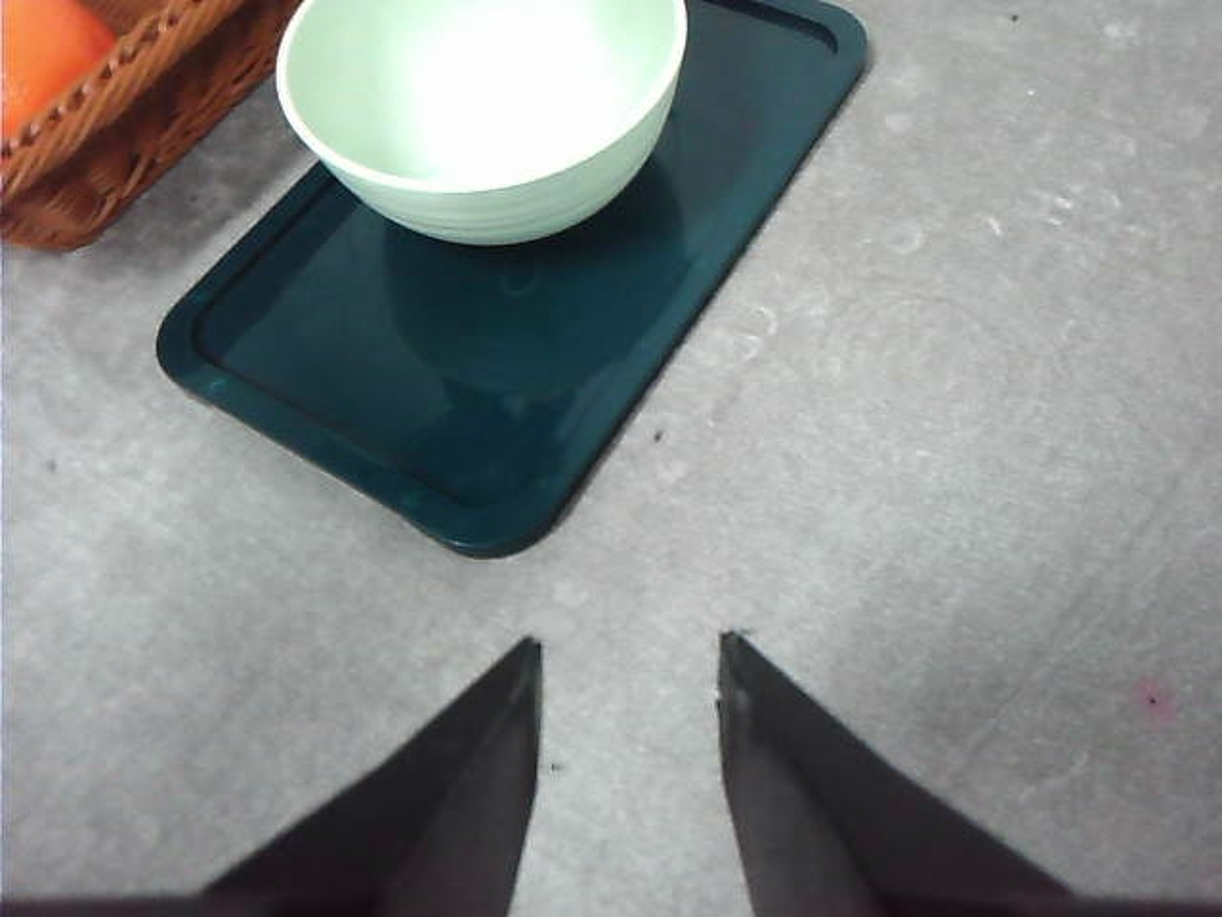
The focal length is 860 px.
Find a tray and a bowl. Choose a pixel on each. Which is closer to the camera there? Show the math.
Tray: pixel (461, 381), depth ≈ 29.3 cm
Bowl: pixel (485, 123), depth ≈ 33.2 cm
Compare the depths: 29.3 < 33.2
Answer: tray
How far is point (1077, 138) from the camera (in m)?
0.326
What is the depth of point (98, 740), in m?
0.251
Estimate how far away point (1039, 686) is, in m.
0.240
